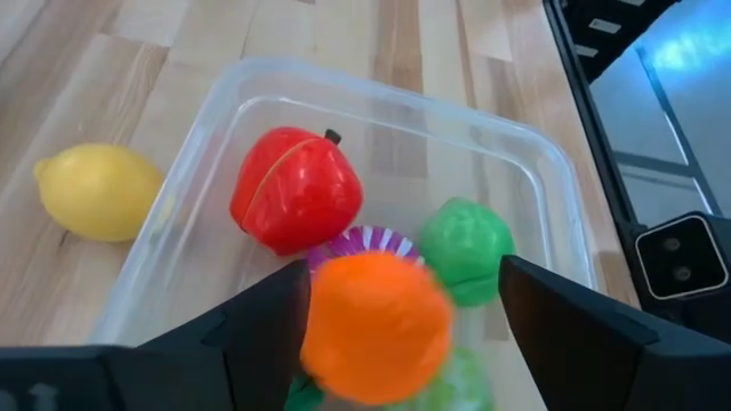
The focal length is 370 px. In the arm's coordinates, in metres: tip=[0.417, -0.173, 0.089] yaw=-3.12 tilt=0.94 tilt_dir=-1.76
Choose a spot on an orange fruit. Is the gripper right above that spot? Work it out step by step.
Orange fruit: pixel (375, 327)
Spot straight below the gripper: (388, 290)
Error right in the image ~ -0.004 m
Error up in the image ~ -0.011 m
Image right, in the arm's axes = (cos(yaw), sin(yaw)) = (cos(-3.12), sin(-3.12)) = (-1.000, -0.022)
Image up, in the arm's axes = (-sin(yaw), cos(yaw)) = (0.022, -1.000)
Move = error right * image right + error up * image up = -0.004 * (-1.000, -0.022) + (-0.011) * (0.022, -1.000) = (0.004, 0.011) m
New position = tip + move = (0.417, -0.173) + (0.004, 0.011) = (0.421, -0.162) m
Length of the move = sqrt(0.004**2 + 0.011**2) = 0.012 m
Lined up (within 0.02 m)? 0.012 < 0.02, so yes
